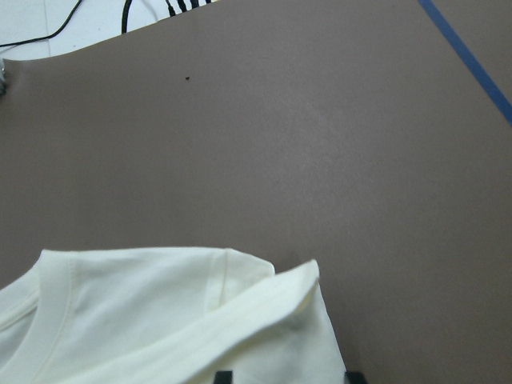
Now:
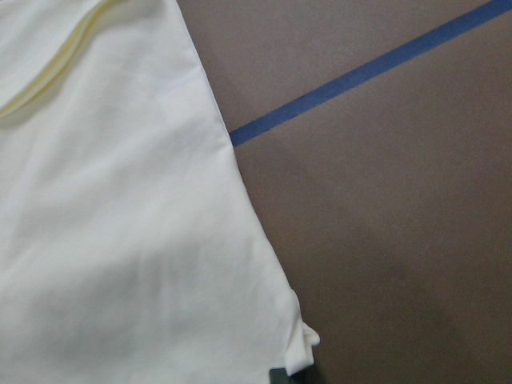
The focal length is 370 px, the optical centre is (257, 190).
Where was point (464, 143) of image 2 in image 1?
out of view
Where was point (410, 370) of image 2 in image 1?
out of view
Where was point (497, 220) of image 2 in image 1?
out of view
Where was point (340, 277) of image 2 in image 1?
out of view
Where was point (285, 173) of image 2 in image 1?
out of view
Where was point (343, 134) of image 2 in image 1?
out of view
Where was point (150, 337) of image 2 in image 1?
out of view
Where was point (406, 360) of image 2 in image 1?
out of view
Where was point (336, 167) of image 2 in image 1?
out of view
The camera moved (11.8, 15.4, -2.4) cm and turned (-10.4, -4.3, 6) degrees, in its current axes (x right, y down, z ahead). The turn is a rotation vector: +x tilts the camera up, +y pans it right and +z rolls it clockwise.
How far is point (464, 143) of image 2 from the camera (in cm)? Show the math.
Same point in image 1: out of view, so can't triangulate
Estimated depth ~ 19.4 cm
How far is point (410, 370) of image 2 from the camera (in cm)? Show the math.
Same point in image 1: out of view, so can't triangulate
Estimated depth ~ 17.7 cm
